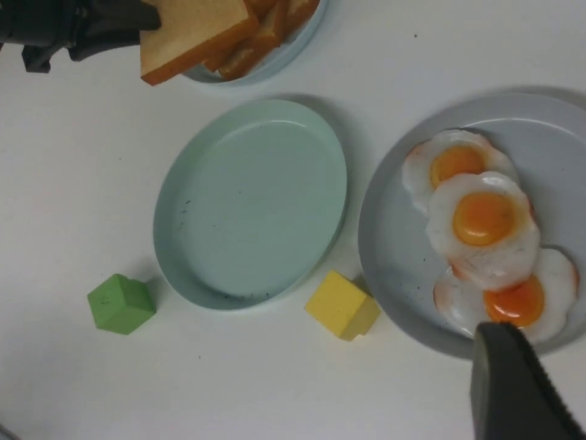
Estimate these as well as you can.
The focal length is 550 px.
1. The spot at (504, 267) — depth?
Depth: 0.340m.
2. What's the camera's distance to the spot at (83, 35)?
Its depth is about 0.473m.
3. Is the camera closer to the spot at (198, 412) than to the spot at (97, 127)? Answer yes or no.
yes
